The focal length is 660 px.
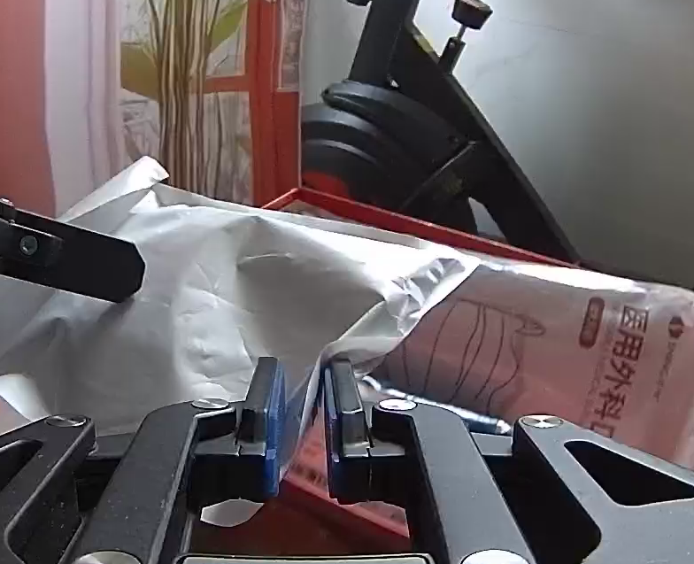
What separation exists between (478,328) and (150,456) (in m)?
0.283

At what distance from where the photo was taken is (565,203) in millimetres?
1133

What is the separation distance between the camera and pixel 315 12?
1.187 m

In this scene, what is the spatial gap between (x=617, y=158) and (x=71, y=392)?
1.058 metres

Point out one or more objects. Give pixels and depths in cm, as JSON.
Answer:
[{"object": "printed mask packet", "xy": [600, 336], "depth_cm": 33.6}]

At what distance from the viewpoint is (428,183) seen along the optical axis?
2.983 feet

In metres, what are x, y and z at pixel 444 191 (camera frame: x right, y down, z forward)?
(0.136, -0.124, 0.908)

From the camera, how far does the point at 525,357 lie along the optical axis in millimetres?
344

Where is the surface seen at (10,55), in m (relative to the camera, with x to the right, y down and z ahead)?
(-0.293, -0.193, 0.497)

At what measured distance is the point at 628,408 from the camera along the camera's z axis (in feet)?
1.072

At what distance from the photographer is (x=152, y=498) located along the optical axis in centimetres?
7.7

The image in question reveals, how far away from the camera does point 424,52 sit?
0.880m

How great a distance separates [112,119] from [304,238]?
524mm

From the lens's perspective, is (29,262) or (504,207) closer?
(29,262)

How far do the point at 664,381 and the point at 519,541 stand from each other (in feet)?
0.971

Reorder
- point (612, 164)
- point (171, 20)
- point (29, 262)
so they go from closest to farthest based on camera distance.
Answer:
point (29, 262) → point (171, 20) → point (612, 164)

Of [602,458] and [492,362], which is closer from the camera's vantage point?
[602,458]

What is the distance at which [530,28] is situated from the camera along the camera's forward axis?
1.050 m
